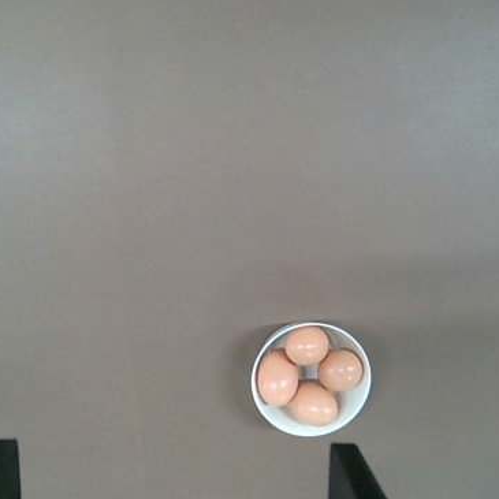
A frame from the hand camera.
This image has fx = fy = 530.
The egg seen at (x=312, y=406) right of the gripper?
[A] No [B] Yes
B
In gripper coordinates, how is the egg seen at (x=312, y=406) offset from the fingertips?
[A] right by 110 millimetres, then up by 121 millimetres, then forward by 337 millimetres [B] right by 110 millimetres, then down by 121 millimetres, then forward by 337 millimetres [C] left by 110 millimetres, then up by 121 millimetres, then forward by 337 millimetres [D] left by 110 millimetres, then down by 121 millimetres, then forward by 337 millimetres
B
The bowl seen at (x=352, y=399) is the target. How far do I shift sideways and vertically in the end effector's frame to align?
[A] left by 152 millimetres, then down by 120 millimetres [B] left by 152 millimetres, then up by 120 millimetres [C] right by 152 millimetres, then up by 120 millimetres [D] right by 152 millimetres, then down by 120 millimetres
D
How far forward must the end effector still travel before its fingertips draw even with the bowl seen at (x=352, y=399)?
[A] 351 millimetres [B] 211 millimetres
A
